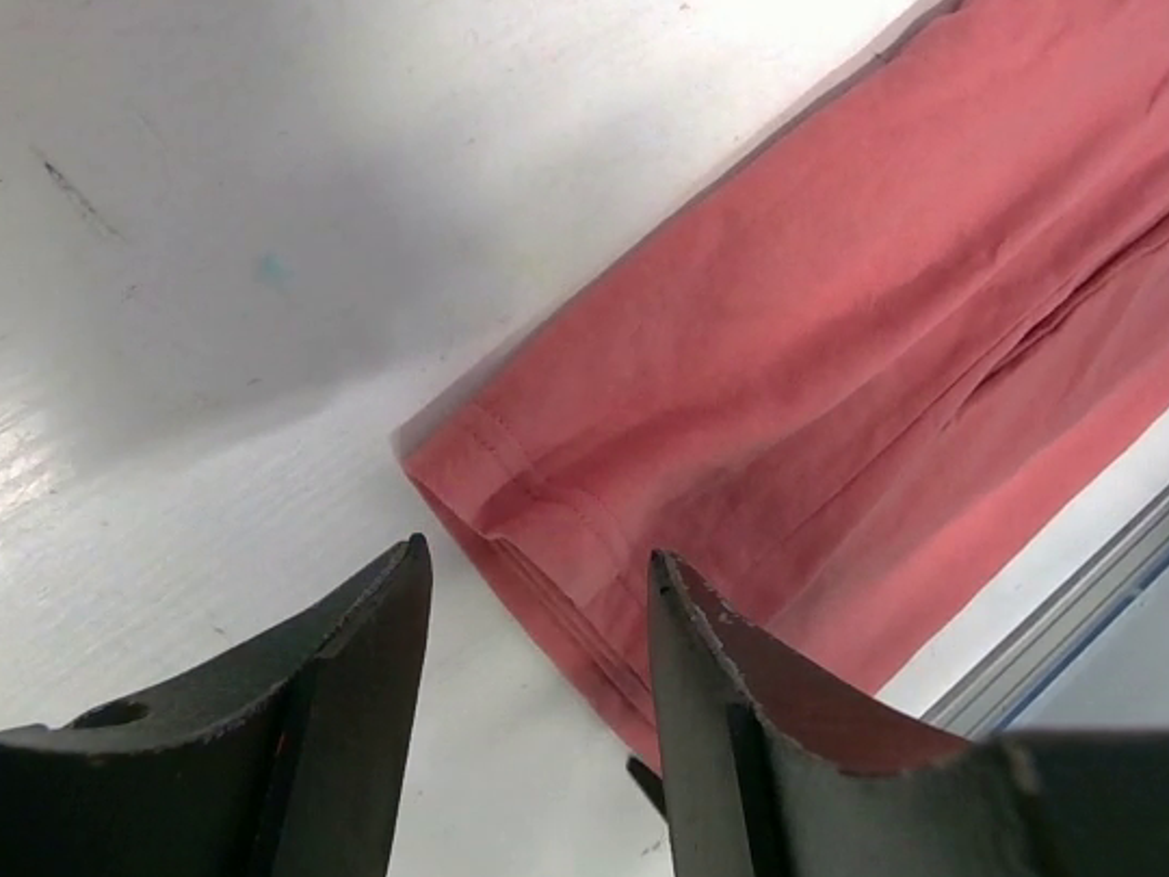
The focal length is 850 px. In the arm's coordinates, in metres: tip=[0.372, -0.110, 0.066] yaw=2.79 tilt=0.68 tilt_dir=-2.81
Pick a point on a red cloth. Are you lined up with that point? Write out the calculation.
Red cloth: at (869, 360)
Spot straight below the gripper: (418, 447)
Error right in the picture ≈ 0.136 m
Error up in the picture ≈ -0.001 m
Picture right, in the arm's axes = (cos(yaw), sin(yaw)) = (cos(2.79), sin(2.79)) = (-0.939, 0.344)
Picture up, in the arm's axes = (-sin(yaw), cos(yaw)) = (-0.344, -0.939)
Move = error right · picture right + error up · picture up = 0.136 · (-0.939, 0.344) + (-0.001) · (-0.344, -0.939) = (-0.127, 0.048) m
New position = tip + move = (0.372, -0.110) + (-0.127, 0.048) = (0.245, -0.062) m
Distance to move = √((-0.127)² + 0.048²) = 0.136 m
Lined up (within 0.02 m)? 0.136 ≥ 0.02, so no
